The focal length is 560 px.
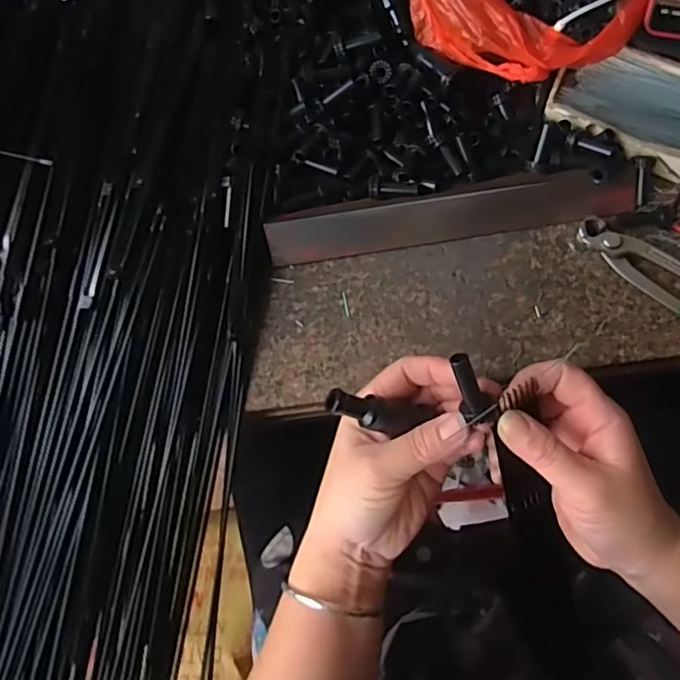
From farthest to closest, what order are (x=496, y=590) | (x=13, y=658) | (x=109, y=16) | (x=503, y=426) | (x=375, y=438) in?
(x=496, y=590), (x=109, y=16), (x=13, y=658), (x=375, y=438), (x=503, y=426)

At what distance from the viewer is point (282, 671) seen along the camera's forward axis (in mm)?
331

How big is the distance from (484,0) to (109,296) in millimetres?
346

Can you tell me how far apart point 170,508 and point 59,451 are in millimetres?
78

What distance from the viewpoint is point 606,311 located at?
0.392m

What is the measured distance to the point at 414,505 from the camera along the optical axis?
1.113 feet

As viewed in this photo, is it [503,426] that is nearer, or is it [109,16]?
[503,426]

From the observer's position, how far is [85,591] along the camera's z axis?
0.390 m

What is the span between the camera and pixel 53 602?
15.47 inches

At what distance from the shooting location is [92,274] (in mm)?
417

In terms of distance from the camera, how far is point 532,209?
417 mm

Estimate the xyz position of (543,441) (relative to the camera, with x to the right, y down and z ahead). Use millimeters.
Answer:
(105, 49, 284)

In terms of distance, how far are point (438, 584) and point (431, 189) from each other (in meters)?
0.329

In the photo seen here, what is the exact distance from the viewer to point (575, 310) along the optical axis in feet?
1.301

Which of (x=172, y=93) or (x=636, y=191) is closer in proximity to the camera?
(x=636, y=191)

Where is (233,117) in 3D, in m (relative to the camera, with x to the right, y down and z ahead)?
(-0.080, -0.177, 0.431)

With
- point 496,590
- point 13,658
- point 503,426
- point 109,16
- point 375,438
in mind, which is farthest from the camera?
point 496,590

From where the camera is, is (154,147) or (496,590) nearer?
(154,147)

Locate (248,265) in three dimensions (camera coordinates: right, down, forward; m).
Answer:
(-0.064, -0.060, 0.425)

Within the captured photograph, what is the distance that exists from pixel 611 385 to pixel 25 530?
52.0 centimetres

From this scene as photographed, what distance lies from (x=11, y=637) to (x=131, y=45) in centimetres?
39.8

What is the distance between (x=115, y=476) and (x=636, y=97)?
18.52 inches

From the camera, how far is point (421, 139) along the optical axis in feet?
1.452
